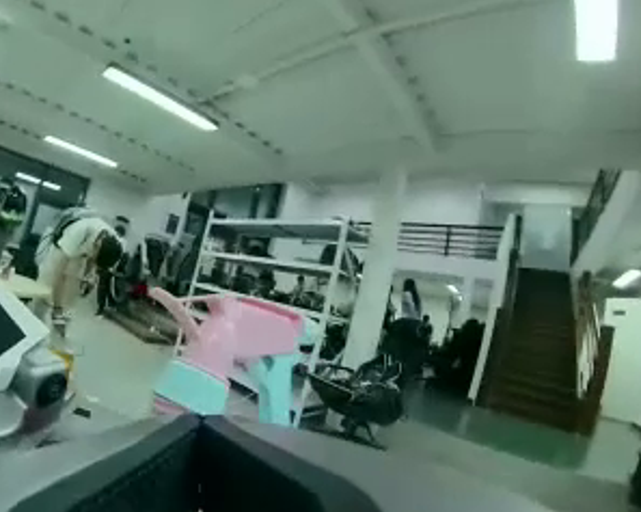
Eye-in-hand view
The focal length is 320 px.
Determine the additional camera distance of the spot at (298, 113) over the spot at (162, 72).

1.8 ft

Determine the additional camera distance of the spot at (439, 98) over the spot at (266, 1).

2.6 ft

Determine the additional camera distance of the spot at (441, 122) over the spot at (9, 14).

4.9 ft

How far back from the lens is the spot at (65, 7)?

5.0 ft

